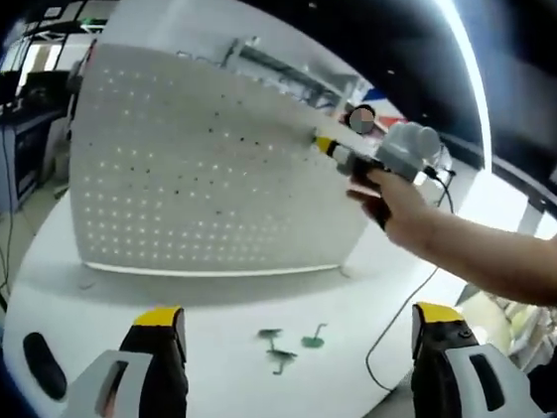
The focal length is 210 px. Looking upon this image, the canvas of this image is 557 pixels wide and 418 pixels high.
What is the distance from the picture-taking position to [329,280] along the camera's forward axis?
554mm

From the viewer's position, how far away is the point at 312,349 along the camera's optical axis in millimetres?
323

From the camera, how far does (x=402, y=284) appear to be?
0.66 m

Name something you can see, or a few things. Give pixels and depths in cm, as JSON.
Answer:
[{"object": "white table", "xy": [223, 384], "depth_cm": 21.4}]

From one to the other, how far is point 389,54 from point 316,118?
307.3cm

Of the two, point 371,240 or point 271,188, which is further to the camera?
point 371,240

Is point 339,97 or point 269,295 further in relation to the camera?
point 339,97

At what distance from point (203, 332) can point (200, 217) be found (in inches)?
7.54

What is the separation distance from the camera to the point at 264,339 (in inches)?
12.56

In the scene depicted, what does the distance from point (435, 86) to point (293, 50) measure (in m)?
2.29

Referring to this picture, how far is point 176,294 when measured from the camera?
0.33 metres

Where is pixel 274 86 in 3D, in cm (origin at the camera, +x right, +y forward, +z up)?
(-6.5, 199.6, 130.5)

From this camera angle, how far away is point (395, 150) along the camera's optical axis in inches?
8.64

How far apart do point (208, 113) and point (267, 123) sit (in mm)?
93

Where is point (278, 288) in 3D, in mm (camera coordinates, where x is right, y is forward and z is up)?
(-2, 457, -180)

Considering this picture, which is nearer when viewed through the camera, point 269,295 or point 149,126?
point 149,126

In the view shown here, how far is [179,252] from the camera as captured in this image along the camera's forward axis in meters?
0.35

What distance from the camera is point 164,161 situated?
0.27 metres
